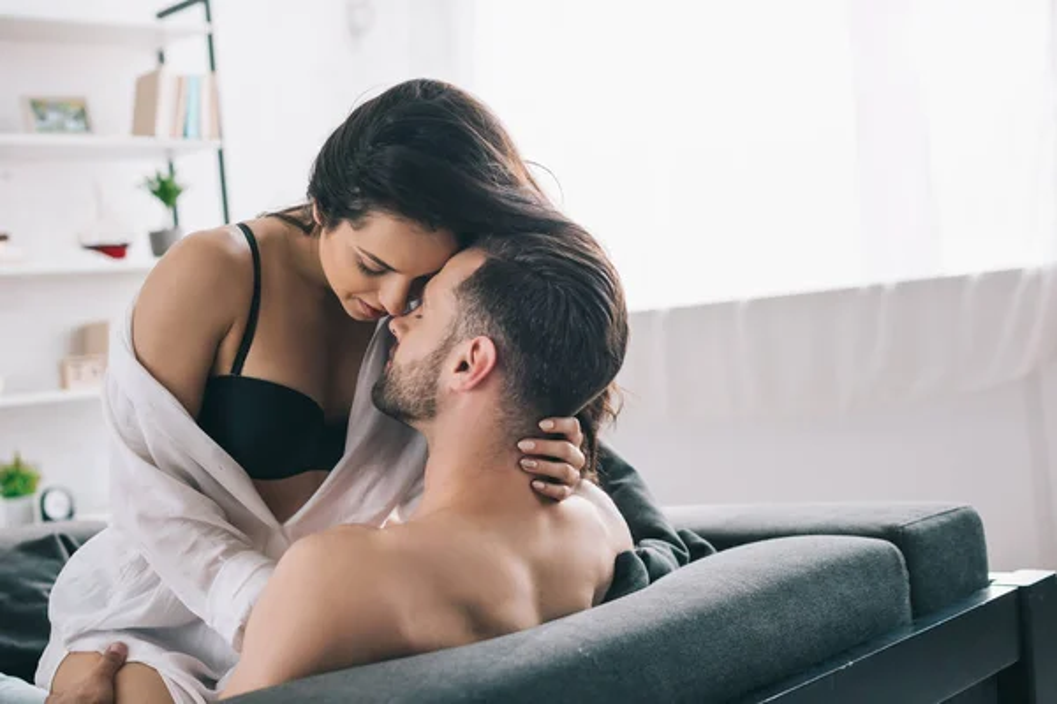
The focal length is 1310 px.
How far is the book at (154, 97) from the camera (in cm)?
439.5
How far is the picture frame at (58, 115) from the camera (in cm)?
443.0
